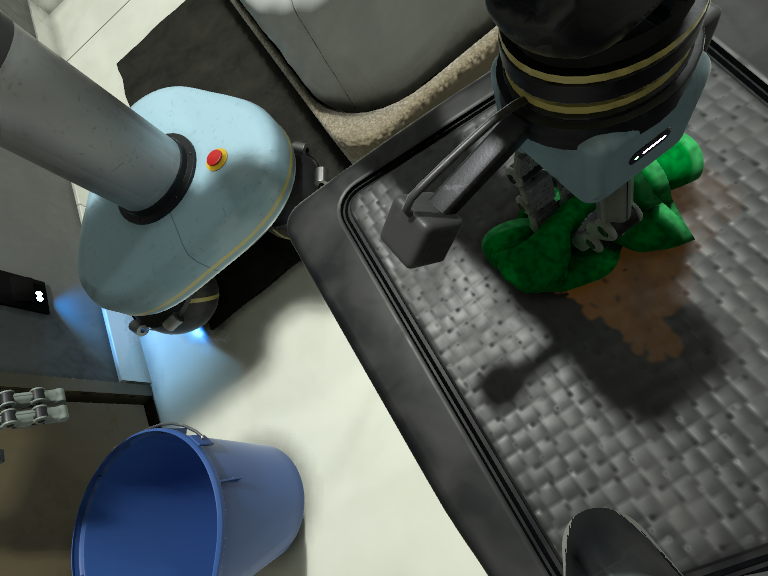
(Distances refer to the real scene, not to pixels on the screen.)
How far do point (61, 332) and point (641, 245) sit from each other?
1.077 metres

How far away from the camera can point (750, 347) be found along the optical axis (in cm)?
24.9

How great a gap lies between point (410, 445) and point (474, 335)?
95 mm

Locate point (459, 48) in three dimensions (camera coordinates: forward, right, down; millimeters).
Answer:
(598, 109, -347)

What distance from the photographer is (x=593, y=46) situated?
11.7cm

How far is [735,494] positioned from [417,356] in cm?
20.4

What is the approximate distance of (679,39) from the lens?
0.121 meters

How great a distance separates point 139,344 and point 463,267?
100.7 cm

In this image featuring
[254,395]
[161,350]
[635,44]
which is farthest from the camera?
[161,350]

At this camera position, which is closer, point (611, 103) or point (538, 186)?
point (611, 103)

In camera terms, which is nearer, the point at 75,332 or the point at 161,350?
the point at 75,332

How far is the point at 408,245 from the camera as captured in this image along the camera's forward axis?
170mm

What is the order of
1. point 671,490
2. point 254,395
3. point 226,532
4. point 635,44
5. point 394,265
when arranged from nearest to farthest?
point 635,44
point 671,490
point 394,265
point 226,532
point 254,395

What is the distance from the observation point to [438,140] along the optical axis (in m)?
0.380

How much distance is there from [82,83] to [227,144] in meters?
0.221

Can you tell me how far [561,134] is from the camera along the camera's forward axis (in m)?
0.152

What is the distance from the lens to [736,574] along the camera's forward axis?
0.226 metres

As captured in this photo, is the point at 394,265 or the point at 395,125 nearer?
the point at 394,265

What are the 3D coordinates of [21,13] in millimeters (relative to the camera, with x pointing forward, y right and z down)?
(1697, -1490, -1128)

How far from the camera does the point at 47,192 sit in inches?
44.96

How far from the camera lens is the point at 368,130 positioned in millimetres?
592

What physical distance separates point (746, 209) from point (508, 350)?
0.179m

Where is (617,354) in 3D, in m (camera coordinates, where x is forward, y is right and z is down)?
(0.274, 0.155, 0.044)
